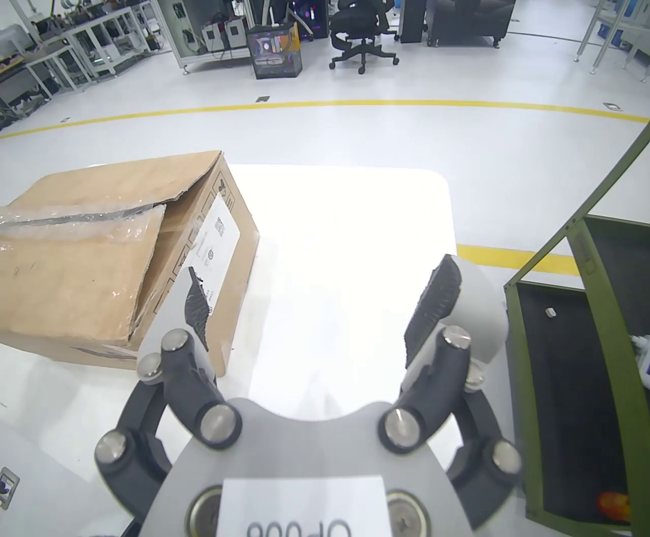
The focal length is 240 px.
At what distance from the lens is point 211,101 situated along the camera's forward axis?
94.46 inches

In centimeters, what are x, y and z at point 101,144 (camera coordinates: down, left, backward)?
(-107.8, 198.6, -218.8)

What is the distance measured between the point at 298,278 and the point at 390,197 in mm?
230

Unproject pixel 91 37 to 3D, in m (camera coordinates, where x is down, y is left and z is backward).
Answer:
(-3.354, 3.349, -3.271)

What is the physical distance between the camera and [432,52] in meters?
2.515

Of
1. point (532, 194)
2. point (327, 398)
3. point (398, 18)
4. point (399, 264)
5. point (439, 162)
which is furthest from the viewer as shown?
point (398, 18)

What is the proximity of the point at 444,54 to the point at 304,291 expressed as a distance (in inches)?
134.40

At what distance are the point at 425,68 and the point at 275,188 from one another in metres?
2.763

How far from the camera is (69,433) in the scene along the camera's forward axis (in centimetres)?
29.0

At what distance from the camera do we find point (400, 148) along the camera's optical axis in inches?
61.86

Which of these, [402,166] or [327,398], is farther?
[402,166]

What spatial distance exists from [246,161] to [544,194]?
1804mm

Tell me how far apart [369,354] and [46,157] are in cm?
354.8

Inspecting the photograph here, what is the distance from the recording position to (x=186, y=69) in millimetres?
3039

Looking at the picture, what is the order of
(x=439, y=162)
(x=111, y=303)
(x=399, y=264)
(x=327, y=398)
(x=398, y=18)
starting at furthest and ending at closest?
(x=398, y=18) > (x=439, y=162) > (x=399, y=264) > (x=327, y=398) > (x=111, y=303)

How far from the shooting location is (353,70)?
2.437 meters

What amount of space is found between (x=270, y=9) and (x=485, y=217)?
290.0cm

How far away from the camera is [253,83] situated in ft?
8.328

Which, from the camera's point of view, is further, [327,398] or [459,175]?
[459,175]

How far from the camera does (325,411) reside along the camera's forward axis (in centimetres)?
27.3

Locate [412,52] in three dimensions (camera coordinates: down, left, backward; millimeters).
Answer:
(-2321, -1104, -2576)

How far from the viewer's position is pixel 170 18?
2632 mm

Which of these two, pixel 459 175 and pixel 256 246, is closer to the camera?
pixel 256 246
